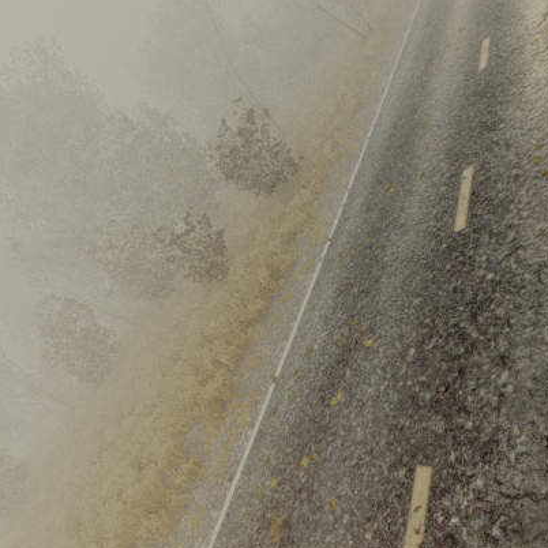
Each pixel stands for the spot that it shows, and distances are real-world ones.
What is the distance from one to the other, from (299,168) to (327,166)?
6.87 feet

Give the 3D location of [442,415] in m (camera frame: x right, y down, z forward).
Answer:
(1.70, 1.46, 4.48)

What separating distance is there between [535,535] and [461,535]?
1.88ft

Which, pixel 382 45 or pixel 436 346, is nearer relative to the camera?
pixel 436 346

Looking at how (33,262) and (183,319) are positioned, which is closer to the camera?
(183,319)

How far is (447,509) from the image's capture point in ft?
12.4

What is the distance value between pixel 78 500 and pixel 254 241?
33.4ft

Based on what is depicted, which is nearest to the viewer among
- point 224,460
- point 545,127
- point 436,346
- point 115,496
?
point 436,346

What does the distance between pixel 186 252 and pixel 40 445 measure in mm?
17730

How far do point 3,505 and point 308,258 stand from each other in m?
18.5

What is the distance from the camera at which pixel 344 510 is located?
15.1 feet

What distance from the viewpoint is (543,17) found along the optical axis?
884 cm

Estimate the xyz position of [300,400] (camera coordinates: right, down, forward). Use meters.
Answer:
(0.39, 2.00, 6.78)

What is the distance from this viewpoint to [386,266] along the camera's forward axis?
733 cm

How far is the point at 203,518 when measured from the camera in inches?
279

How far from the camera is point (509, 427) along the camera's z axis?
388 centimetres

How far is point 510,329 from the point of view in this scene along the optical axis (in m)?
4.58

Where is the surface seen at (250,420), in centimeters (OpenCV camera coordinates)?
(-48, 278, 803)

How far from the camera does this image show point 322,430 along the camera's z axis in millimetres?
5829

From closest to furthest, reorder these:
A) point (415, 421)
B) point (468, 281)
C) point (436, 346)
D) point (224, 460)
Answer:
1. point (415, 421)
2. point (436, 346)
3. point (468, 281)
4. point (224, 460)

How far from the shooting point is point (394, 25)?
2207 centimetres

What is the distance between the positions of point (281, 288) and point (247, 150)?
271 inches
